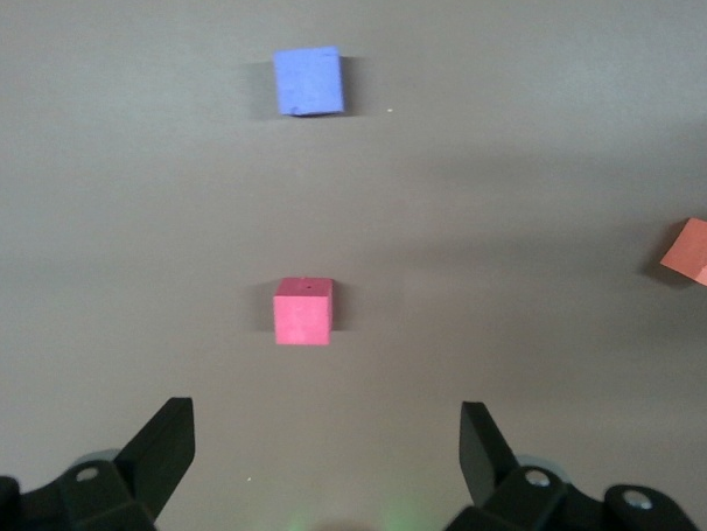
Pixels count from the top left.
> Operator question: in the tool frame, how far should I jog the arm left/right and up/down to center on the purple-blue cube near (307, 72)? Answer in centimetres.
Left: 3.7 centimetres; up: 21.3 centimetres
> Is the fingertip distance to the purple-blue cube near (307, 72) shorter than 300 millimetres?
No
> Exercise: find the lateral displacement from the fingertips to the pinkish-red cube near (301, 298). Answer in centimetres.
Left: 5.0 centimetres
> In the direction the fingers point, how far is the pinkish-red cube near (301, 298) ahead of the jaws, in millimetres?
336 millimetres
